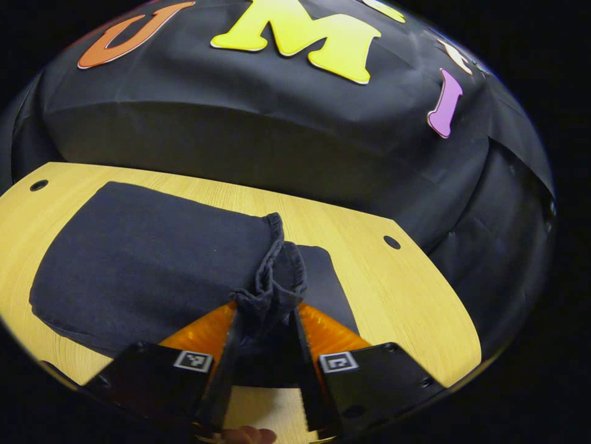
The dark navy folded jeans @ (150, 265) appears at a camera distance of 151 mm.
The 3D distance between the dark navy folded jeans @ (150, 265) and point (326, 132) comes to 381 mm.
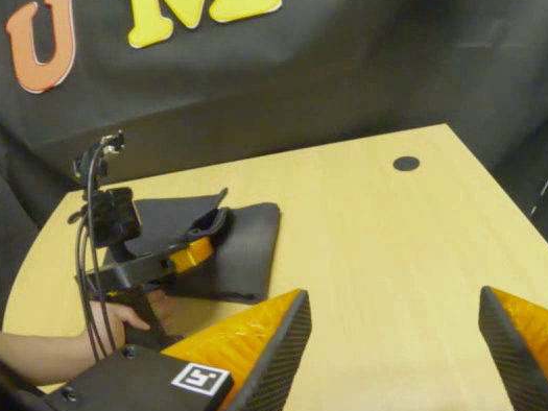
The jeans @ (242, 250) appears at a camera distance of 526 mm.
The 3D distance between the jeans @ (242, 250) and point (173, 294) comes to 143 mm.
